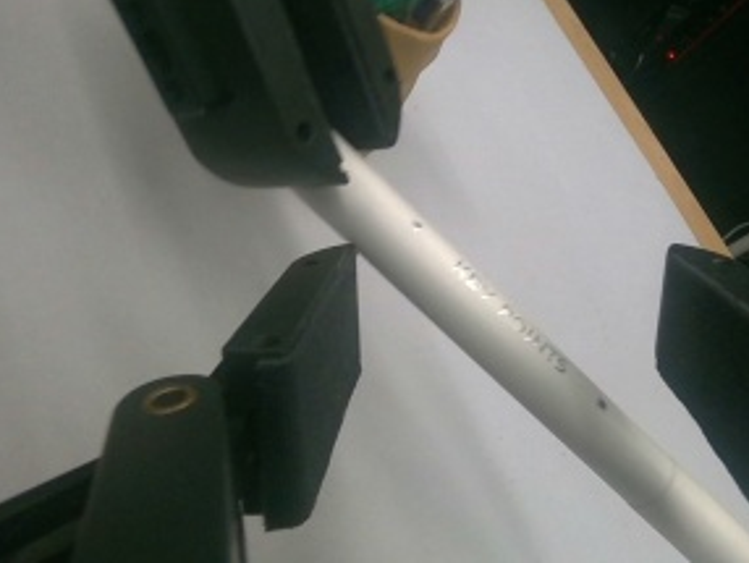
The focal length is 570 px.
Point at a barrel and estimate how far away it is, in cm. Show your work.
Position in the image: (511, 328)
Endpoints: (508, 389), (552, 344)
Apparent size = sqrt((552 - 508)^2 + (389 - 344)^2) = 63 px
Physical size ≈ 1.1 cm
Distance = focal length * physical size / apparent size = 570 * 1.1 / 63 = 10.0 cm
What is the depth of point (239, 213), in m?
0.198
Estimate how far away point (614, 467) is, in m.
0.103
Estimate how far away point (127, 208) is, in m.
0.176
